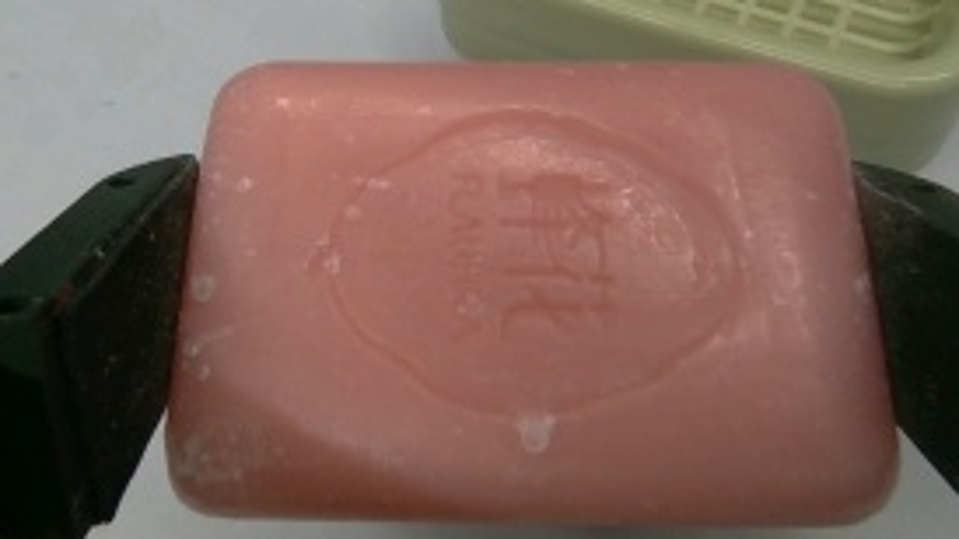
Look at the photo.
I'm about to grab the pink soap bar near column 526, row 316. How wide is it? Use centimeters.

The pink soap bar near column 526, row 316: about 4.9 centimeters.

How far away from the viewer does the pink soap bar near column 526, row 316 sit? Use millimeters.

Maybe 80 millimeters.

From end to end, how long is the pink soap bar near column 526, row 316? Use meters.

Roughly 0.073 meters.

